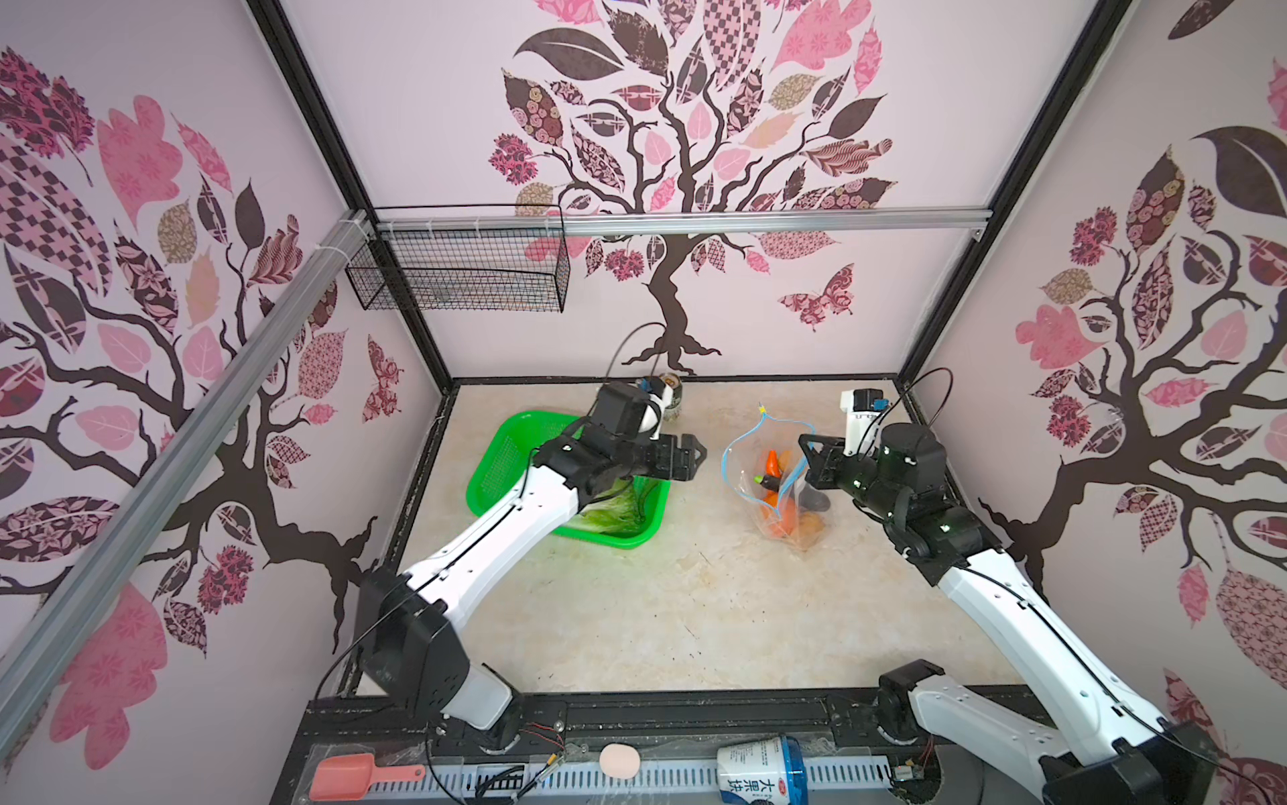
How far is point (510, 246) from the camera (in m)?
0.95
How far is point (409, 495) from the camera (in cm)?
109.6
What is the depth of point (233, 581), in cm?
65.7
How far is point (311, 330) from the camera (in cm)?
80.1
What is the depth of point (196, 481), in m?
0.58
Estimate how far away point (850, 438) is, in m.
0.65
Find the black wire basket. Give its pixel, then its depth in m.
(407, 259), 0.965 m
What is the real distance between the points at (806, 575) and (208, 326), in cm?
98.8
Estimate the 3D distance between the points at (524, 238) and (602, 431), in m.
0.54
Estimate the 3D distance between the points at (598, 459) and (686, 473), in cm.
17.2
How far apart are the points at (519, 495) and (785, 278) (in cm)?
80.9
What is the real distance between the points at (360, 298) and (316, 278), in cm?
10.4
